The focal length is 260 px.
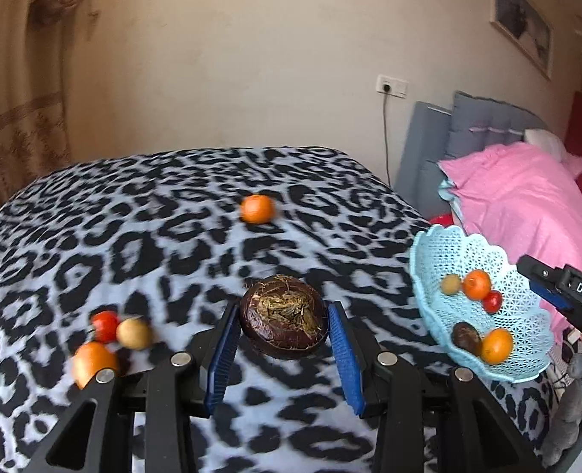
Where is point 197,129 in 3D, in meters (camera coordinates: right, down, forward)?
(-0.399, -0.465, 1.018)

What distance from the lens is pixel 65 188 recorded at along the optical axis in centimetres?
33.3

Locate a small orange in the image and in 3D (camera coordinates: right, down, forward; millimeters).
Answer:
(258, 209), at (-38, -33, 311)

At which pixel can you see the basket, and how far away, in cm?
(427, 267), 28.2 cm

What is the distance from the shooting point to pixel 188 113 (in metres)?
0.968

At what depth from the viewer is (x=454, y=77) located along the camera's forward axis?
110.4 cm

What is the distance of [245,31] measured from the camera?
0.822 meters

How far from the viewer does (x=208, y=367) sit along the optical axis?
73 mm

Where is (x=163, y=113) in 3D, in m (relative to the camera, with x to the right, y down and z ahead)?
(-0.537, -0.525, 0.936)

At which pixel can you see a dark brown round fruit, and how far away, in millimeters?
(283, 322), 107 millimeters

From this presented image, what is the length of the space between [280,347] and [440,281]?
0.266 metres

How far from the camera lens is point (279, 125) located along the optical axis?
3.607ft

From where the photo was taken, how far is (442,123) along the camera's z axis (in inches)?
44.20

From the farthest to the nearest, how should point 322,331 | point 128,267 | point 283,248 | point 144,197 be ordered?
point 144,197
point 283,248
point 128,267
point 322,331

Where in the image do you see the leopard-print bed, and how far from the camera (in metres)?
[158,258], 0.256 metres

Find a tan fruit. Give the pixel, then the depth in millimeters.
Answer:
(133, 333), 171 millimeters

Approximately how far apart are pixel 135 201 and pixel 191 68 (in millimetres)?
850

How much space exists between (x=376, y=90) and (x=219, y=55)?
0.739 metres

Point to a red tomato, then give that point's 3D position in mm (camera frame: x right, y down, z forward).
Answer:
(105, 326), at (-152, 73, 167)

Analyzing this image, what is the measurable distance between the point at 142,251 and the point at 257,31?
3.391 ft

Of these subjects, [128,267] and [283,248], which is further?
[283,248]

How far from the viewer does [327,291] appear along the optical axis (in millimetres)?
260

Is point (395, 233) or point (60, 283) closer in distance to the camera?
point (60, 283)
